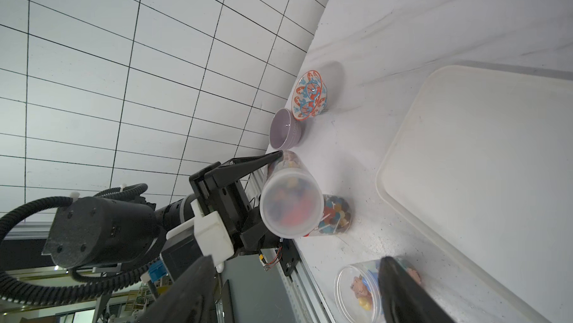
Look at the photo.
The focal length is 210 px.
how much left or right till im lined up with the lid at pixel (292, 201)
Use a full sentence. -> To line the gripper up with the lid at pixel (292, 201), it needs to move 0.4cm to the left.
I'd like the distance from the camera to the lid at pixel (292, 201). Use a full sentence. -> From the viewpoint of this photo, the lid at pixel (292, 201) is 17.9cm away.
